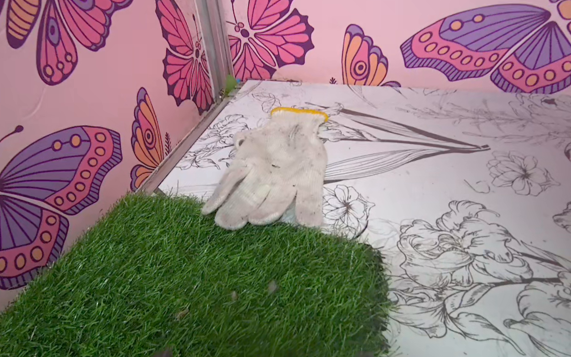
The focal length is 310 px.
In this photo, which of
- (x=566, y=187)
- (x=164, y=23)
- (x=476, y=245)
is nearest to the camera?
(x=476, y=245)

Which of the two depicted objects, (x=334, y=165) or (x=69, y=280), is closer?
(x=69, y=280)

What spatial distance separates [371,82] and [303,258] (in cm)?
36.5

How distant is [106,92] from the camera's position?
34.1 cm

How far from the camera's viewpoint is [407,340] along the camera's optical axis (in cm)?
20.4

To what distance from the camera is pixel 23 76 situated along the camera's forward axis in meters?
0.255

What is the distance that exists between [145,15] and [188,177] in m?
0.209

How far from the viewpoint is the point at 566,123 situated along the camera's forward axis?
37.4 cm

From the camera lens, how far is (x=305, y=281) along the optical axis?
22.6 centimetres

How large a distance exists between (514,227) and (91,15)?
44.1 centimetres

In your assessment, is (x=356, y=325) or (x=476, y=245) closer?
(x=356, y=325)

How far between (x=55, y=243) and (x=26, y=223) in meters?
0.039

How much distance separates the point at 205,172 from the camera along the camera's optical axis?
0.352m

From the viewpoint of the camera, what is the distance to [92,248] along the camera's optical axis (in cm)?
26.0

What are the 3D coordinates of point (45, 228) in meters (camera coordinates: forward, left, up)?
(0.286, 0.240, -0.047)

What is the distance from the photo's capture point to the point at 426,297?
22.6 cm

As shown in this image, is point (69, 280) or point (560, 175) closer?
point (69, 280)

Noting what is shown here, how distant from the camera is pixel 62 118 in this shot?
29.2cm

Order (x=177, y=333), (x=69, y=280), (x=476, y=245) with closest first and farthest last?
(x=177, y=333)
(x=69, y=280)
(x=476, y=245)

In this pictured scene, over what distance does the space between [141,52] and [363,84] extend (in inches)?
12.94

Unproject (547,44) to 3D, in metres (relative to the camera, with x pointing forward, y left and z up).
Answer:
(0.431, -0.332, 0.158)

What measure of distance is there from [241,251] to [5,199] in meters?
0.211

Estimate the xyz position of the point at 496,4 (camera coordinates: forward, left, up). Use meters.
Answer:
(0.422, -0.263, 0.203)
